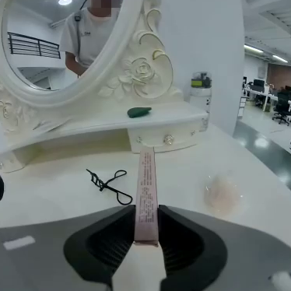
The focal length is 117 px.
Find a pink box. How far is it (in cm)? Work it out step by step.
Pixel: (146, 178)
Edges: (136, 195), (156, 195)
Apparent span = 156 − 136 = 20 px
True span ≈ 2.1 cm
Distance from the camera = focal length × true span / apparent span = 117 × 2.1 / 20 = 12.3 cm
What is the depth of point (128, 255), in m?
0.112
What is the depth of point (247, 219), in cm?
12.4
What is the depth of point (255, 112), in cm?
310.1
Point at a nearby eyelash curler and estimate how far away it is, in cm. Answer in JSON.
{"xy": [108, 181], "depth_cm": 21.3}
